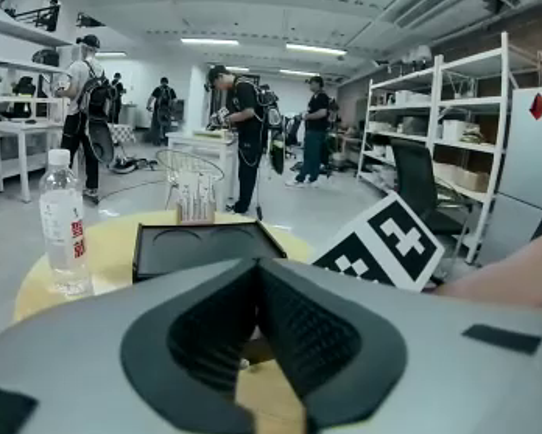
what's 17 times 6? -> 102
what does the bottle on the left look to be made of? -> Clear plastic
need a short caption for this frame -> Gripper view of a busy workshop
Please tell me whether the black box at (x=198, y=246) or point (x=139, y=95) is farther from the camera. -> Point (x=139, y=95).
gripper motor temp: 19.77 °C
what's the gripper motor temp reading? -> 19.77 °C
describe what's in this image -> A gripper's dark jaws face a round yellow table holding a bottle, a black tray and a black-and-white marker block, with several people wearing backpacks and white shelving in the room behind.
